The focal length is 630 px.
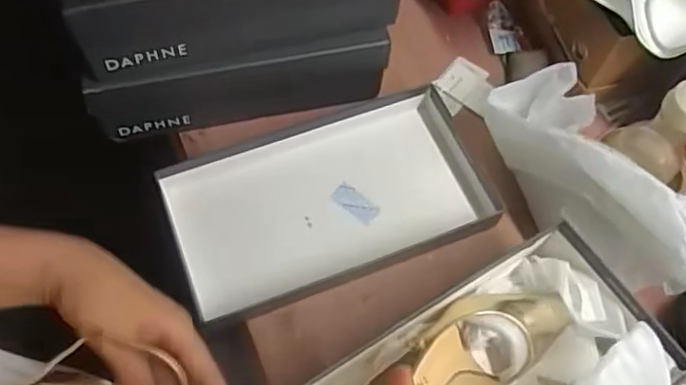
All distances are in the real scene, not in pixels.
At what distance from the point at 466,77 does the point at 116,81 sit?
14.89 inches

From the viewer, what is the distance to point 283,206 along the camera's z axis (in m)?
0.631

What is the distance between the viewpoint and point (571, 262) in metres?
0.567

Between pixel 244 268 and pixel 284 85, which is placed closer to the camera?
pixel 244 268

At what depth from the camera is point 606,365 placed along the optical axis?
45.2 centimetres

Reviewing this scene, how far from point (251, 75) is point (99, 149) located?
1030 millimetres

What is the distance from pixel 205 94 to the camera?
627mm

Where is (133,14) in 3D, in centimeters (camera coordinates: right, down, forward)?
(-17.4, -14.8, 52.3)

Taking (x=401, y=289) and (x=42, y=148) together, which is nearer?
(x=401, y=289)

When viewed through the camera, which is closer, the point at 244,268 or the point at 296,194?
the point at 244,268

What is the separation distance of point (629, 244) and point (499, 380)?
0.171m

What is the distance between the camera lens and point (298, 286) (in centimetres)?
56.3

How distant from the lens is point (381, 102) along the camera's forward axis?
0.655 m

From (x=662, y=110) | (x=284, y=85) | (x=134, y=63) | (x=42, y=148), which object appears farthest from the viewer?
(x=42, y=148)

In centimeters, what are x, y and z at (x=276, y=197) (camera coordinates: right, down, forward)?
(-6.7, 0.5, 63.5)

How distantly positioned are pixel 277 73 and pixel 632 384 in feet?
1.333

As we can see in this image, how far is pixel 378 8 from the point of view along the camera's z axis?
609 millimetres

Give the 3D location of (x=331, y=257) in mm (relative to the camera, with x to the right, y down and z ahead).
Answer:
(-11, 61, 585)

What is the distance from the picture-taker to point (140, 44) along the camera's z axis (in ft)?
1.819

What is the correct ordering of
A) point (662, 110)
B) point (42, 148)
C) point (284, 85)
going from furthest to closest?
point (42, 148) → point (284, 85) → point (662, 110)

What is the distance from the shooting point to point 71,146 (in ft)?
4.937

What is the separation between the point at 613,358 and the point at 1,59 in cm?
142.0

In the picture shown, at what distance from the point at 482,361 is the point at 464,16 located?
0.420 meters
